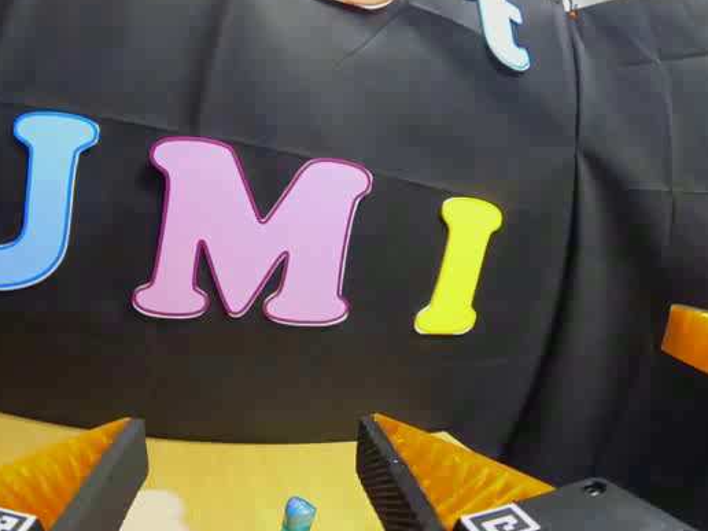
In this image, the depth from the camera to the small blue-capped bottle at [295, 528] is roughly 428mm.
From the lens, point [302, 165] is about 717mm away.
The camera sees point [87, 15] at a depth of 534mm.
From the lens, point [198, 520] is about 534mm away.
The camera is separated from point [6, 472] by 78mm.
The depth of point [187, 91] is 620mm.
